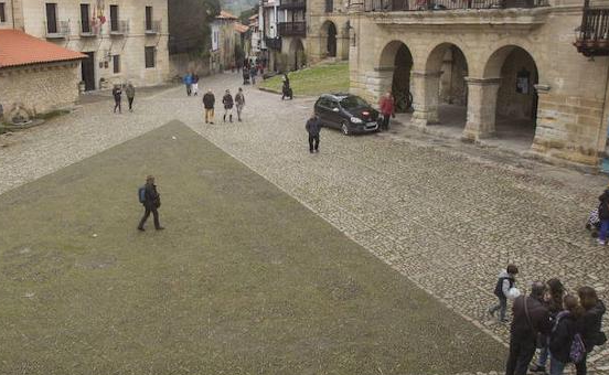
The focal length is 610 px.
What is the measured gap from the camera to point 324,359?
9410mm

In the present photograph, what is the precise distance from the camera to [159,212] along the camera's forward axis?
1601 cm

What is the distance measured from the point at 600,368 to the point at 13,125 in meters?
26.8

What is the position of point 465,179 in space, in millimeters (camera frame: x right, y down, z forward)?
(4769, -264, 19279)

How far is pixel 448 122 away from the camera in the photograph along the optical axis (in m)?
27.8

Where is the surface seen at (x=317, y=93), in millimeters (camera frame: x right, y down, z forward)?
(565, -5783, 37348)

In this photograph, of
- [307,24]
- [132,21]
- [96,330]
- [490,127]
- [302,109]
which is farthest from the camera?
[307,24]

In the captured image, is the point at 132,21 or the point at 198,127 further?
the point at 132,21

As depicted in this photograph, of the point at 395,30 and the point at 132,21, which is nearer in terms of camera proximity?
the point at 395,30

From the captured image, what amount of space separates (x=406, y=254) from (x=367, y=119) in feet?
42.7

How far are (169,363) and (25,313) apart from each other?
3283 millimetres

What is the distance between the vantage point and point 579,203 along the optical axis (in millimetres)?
17000

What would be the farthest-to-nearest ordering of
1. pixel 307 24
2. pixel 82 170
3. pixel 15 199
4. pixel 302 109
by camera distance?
pixel 307 24, pixel 302 109, pixel 82 170, pixel 15 199

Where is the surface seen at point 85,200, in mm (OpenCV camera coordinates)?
(-6438, 372, 17018)

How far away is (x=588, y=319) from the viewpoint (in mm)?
8116

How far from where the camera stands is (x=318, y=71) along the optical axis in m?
47.4

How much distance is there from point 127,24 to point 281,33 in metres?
20.0

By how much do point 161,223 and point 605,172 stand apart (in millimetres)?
13432

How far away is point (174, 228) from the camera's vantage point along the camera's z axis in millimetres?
14861

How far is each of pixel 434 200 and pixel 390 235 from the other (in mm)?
3113

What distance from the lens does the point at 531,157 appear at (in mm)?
21818

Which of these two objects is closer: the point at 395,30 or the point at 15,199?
the point at 15,199

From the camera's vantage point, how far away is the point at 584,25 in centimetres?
1833
